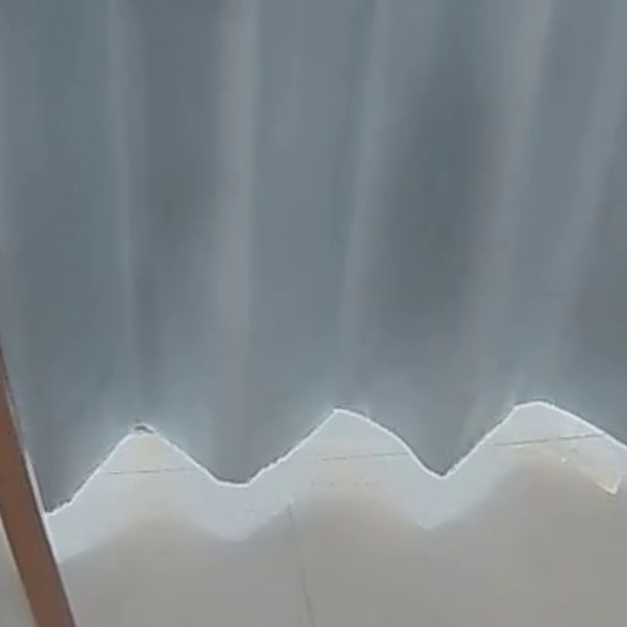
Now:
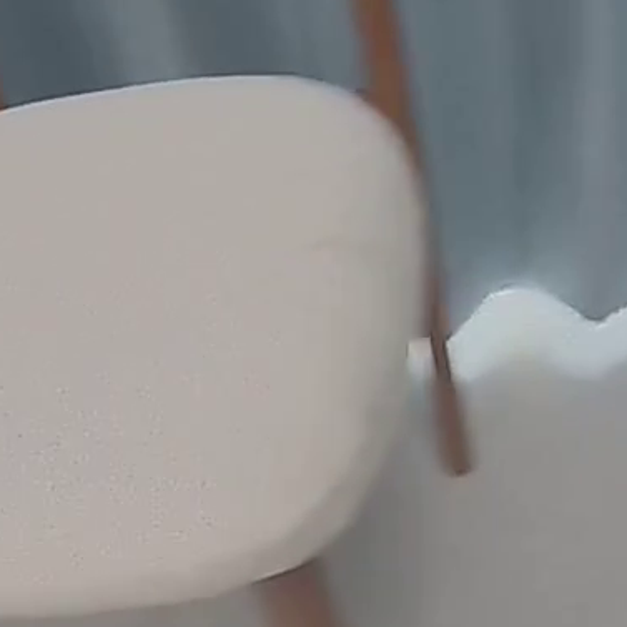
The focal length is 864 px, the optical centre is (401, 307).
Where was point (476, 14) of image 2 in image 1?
[101, 118]
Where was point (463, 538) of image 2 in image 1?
out of view
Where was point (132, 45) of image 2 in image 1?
out of view
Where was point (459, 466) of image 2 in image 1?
out of view
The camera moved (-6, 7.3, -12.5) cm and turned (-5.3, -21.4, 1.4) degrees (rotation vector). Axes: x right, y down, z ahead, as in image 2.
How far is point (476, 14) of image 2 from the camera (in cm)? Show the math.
In image 1: (101, 118)
Lens distortion: too large to triangulate
Depth by eye: about 78.1 cm
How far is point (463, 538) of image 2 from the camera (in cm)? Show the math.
In image 1: out of view, so can't triangulate
Depth by eye: about 75.3 cm
